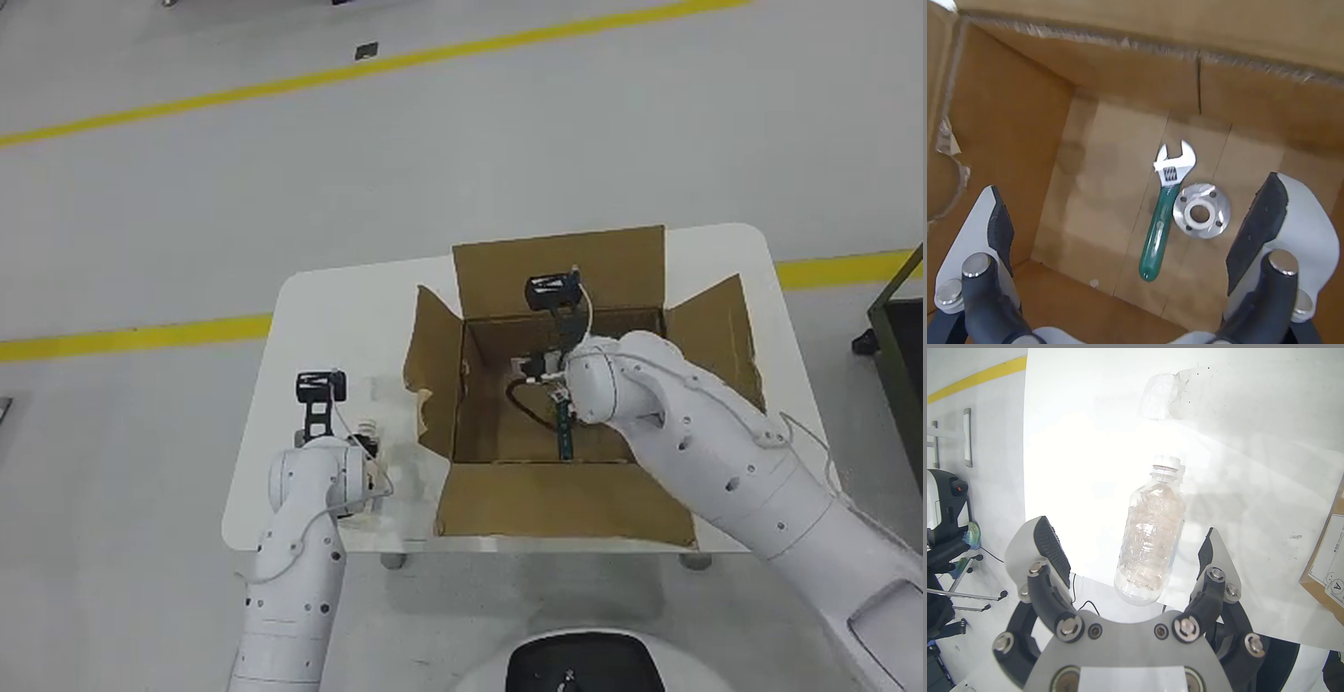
**Question:** the depth at the green-handled wrench at pixel (1163, 220)?
**Answer:** 273 mm.

**Question:** Can you estimate how far the round metal flange at pixel (1198, 211) is from the spot at pixel (1121, 95)?
**Answer:** 143 mm.

**Question:** How far away does the round metal flange at pixel (1198, 211) sit from the point where this was shot?
**Answer:** 264 mm.

**Question:** How far away does the spot at pixel (1034, 107) sit from the point where this was shot?
**Answer:** 247 mm.

**Question:** Guess how far the spot at pixel (1121, 95) is from the lens.
**Answer:** 281 mm.

